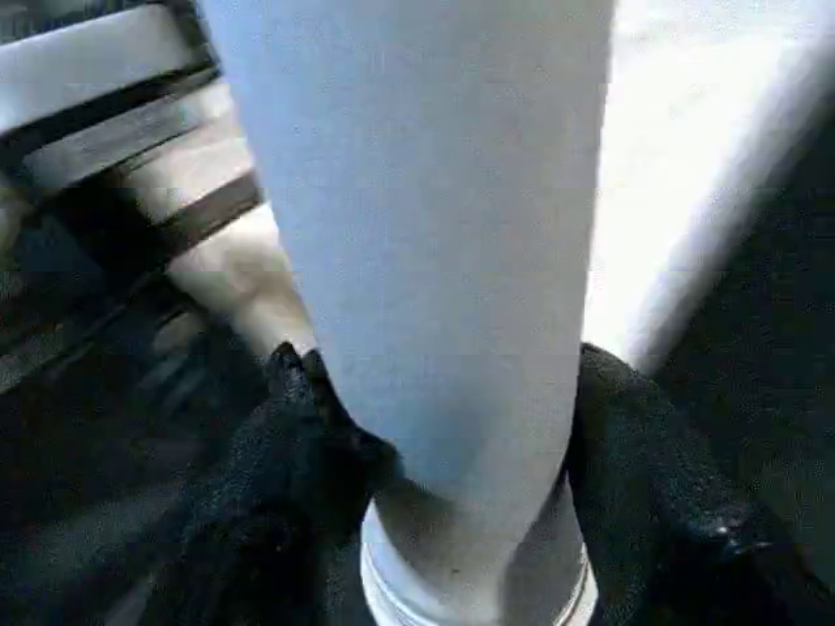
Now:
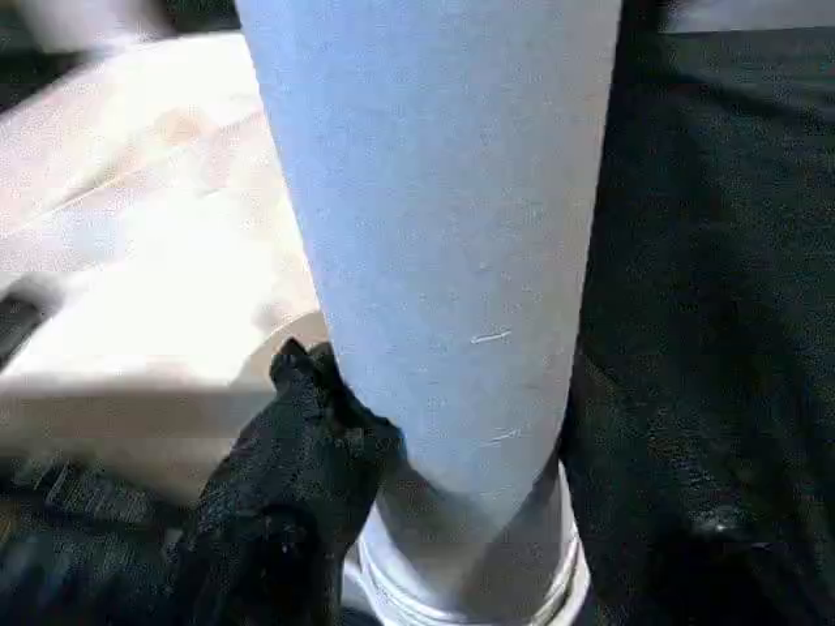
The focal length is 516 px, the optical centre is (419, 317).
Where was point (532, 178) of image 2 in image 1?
moved
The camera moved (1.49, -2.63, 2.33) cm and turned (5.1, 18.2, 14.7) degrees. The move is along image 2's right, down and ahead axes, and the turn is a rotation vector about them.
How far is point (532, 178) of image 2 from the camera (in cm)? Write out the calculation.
In image 1: it moved, so can't triangulate
Estimated depth ≈ 6.0 cm
